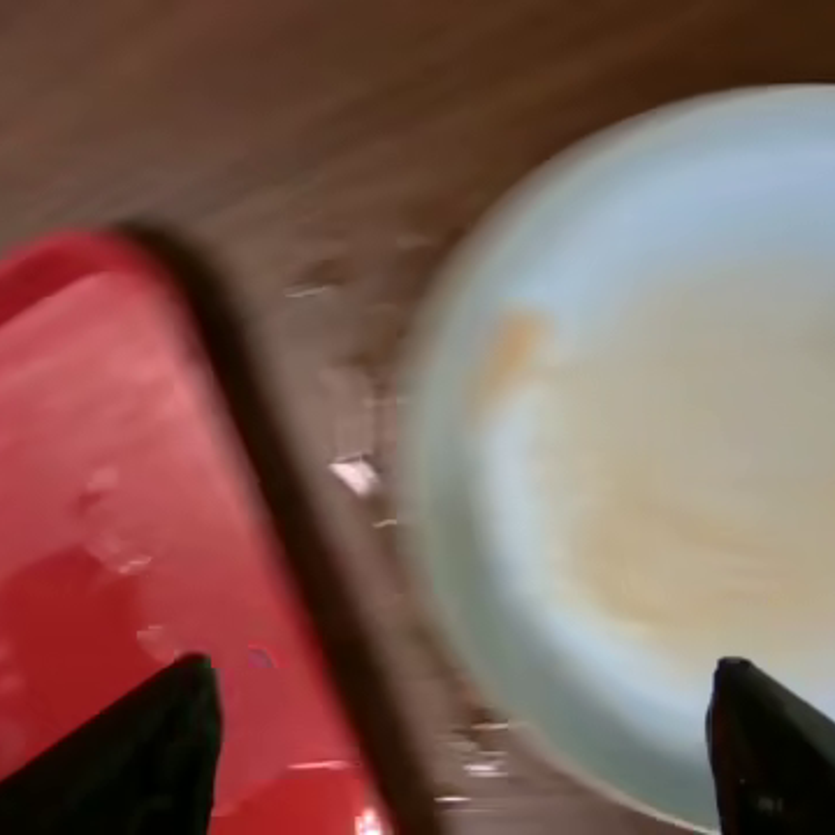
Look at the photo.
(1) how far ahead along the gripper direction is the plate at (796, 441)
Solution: approximately 4.2 inches
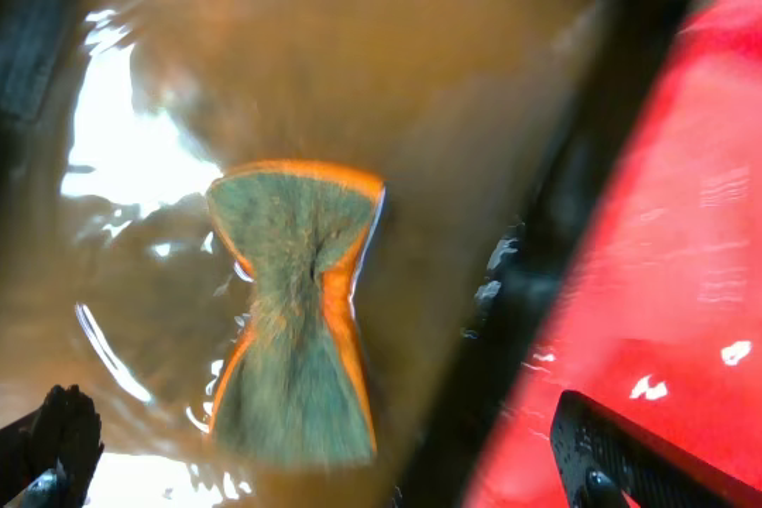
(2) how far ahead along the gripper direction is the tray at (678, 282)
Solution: approximately 2.9 inches
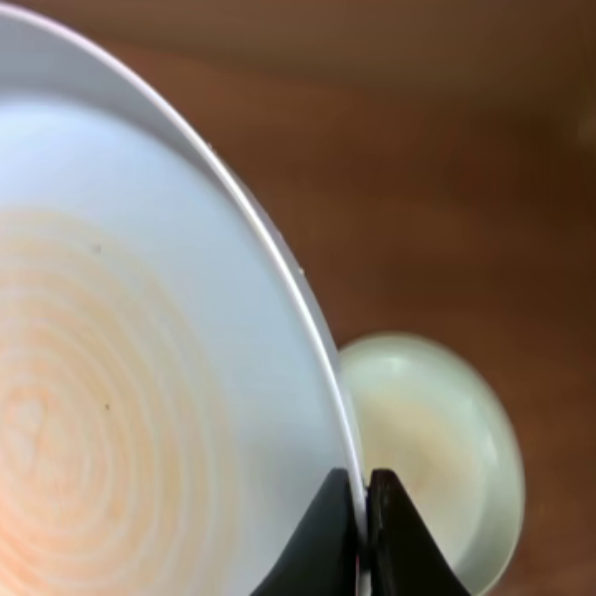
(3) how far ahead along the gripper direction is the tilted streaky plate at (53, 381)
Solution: approximately 1.5 inches
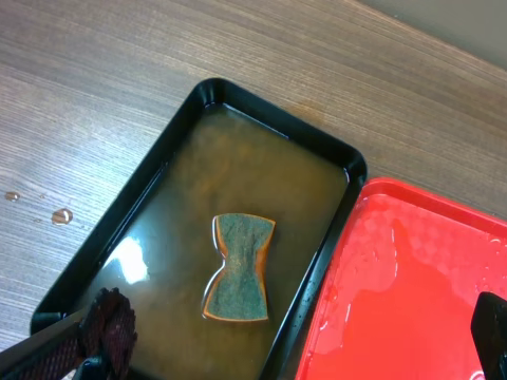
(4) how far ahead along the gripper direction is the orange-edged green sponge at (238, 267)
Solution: approximately 6.5 inches
